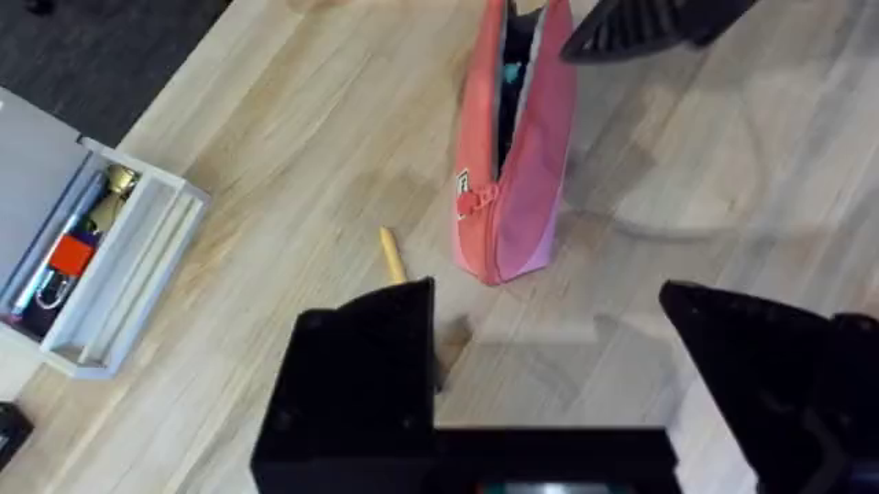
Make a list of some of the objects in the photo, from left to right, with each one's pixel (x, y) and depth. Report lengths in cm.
1. white box: [44, 163], 42.5 cm
2. blue pen: [95, 187], 46.2 cm
3. yellow pencil: [396, 268], 42.0 cm
4. pink pencil case: [510, 191], 33.8 cm

